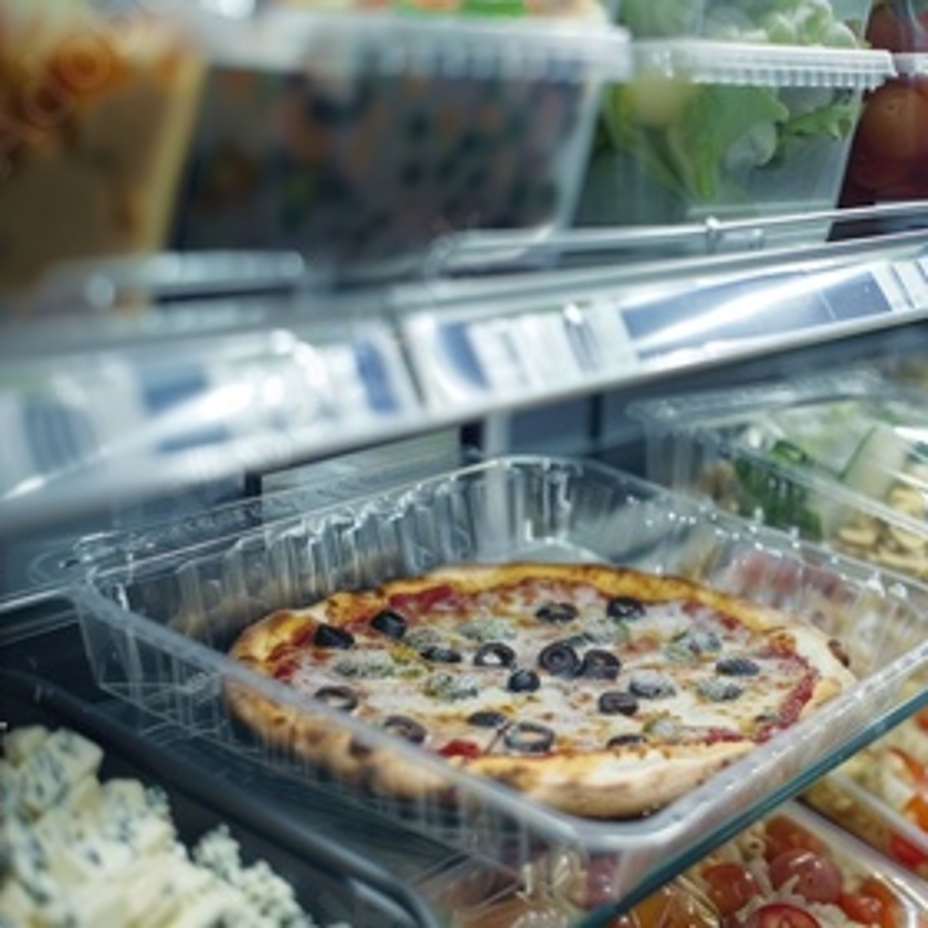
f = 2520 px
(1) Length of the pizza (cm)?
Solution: 24.0cm
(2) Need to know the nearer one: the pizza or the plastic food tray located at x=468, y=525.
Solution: The pizza
